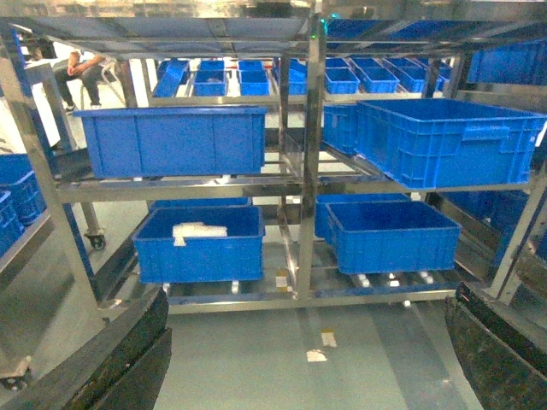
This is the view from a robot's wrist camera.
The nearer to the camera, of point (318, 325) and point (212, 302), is point (212, 302).
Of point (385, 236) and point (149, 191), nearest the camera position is point (149, 191).
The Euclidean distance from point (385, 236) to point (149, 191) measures 76 centimeters.
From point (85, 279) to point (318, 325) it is 84 centimeters.
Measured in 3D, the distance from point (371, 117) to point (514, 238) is 58 centimeters.
